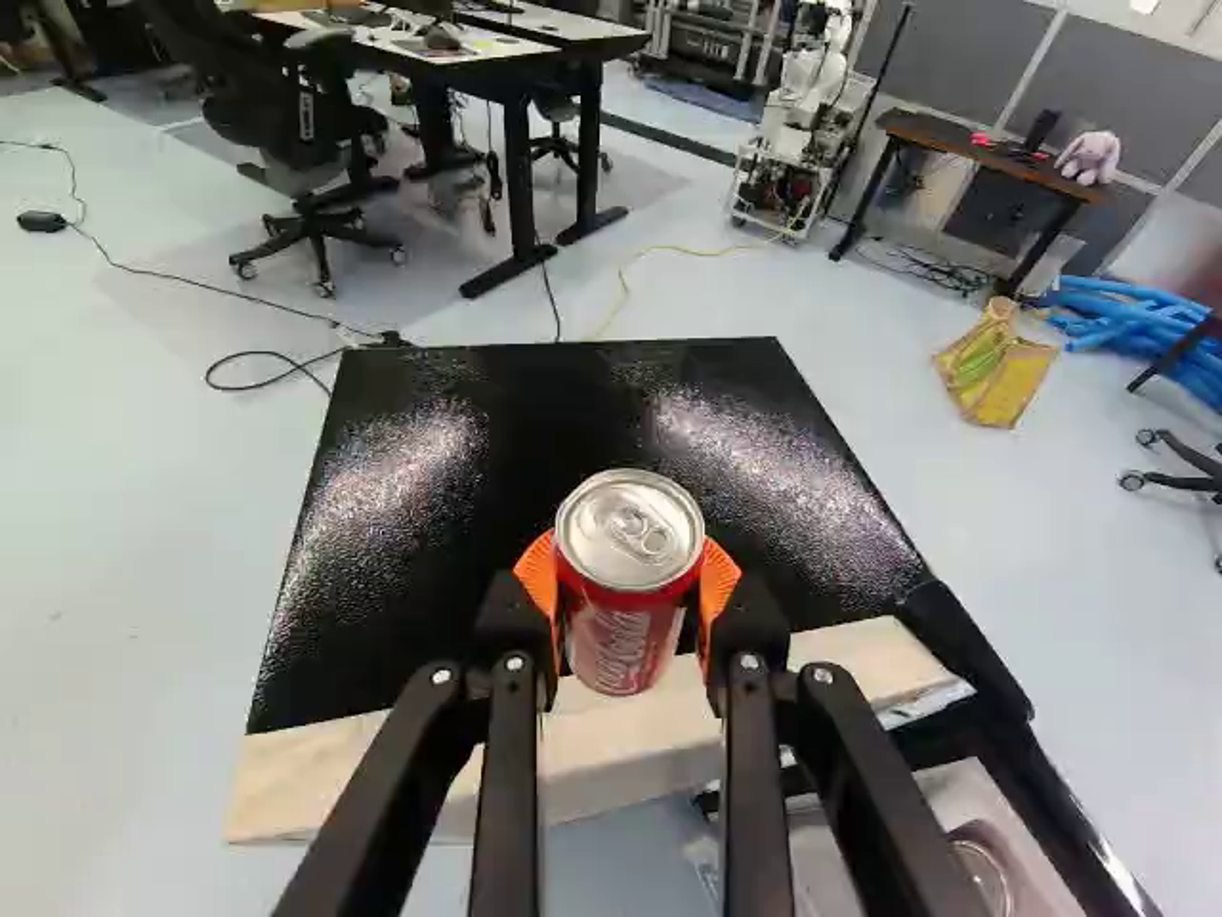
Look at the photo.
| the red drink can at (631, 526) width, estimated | 4.8 centimetres |
